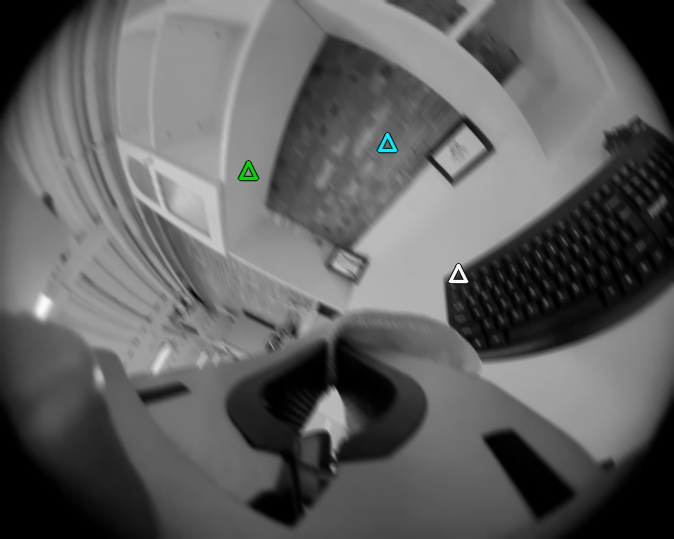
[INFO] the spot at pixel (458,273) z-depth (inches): 9
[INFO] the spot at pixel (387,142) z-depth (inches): 17
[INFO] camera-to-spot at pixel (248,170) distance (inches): 15
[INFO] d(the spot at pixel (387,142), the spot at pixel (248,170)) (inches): 17
